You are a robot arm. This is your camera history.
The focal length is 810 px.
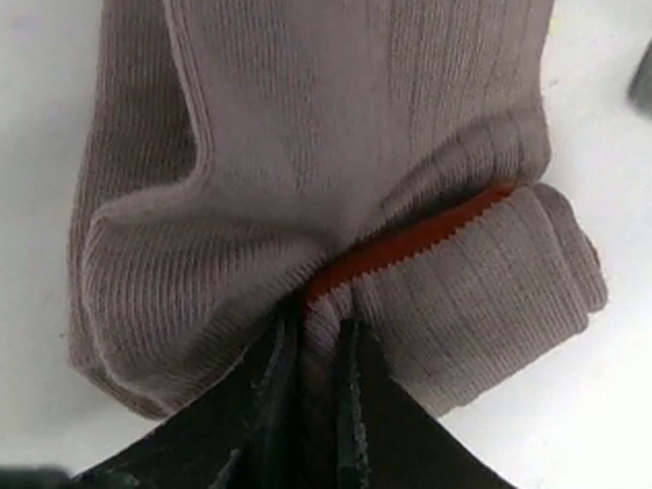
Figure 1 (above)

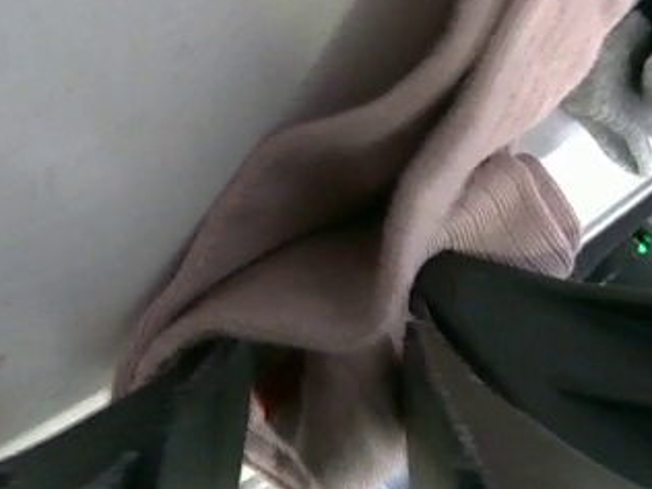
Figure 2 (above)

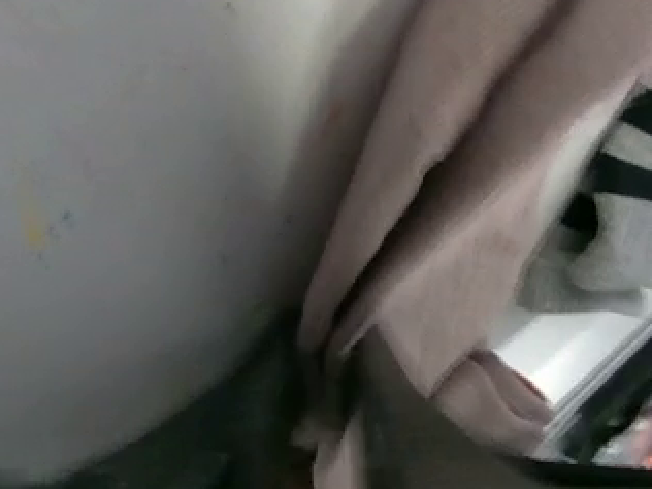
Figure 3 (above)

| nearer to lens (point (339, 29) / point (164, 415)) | point (339, 29) |
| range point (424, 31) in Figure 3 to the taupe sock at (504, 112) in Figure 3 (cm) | 2 |
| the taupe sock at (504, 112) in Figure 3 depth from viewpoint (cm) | 13 |
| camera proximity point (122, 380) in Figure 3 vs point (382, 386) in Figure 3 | point (382, 386) in Figure 3 |
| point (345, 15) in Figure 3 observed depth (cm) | 11 |
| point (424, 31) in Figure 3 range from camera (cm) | 12 |
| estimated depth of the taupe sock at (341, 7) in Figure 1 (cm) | 13 |
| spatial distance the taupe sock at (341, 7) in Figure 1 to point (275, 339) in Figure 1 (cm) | 5 |
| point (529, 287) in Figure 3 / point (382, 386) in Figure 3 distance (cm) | 13 |
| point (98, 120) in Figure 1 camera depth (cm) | 13 |
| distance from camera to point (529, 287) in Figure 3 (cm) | 22 |
